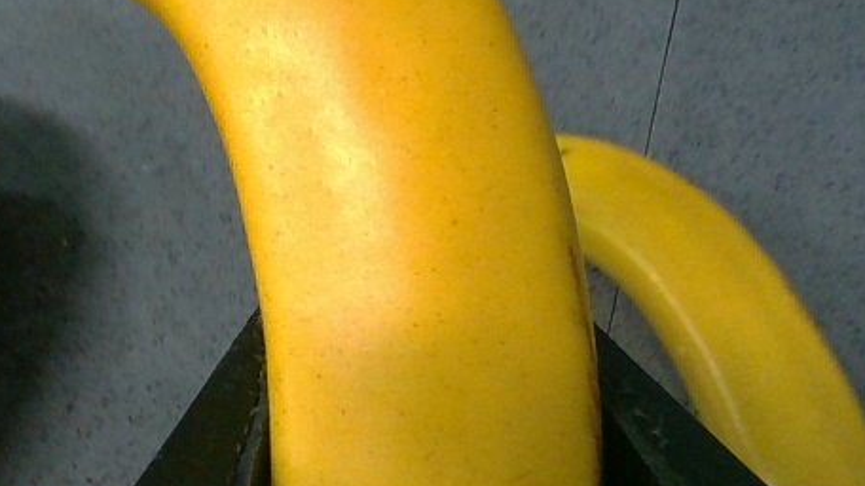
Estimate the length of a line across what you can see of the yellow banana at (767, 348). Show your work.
True span ~ 3.8 cm
Edge pixels: (695, 400), (811, 317)
Span in pixels = sqrt((811 - 695)**2 + (400 - 317)**2) = 143 px
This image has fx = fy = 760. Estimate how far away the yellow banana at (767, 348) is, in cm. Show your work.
Distance = focal length * true span / span in pixels = 760 * 3.8 / 143 = 20.2 cm
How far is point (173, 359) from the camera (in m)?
0.283
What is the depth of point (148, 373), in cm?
28.2
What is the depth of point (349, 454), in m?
0.067
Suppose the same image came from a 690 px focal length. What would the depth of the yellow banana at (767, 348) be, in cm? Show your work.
Distance = focal length * true span / span in pixels = 690 * 3.8 / 143 = 18.3 cm
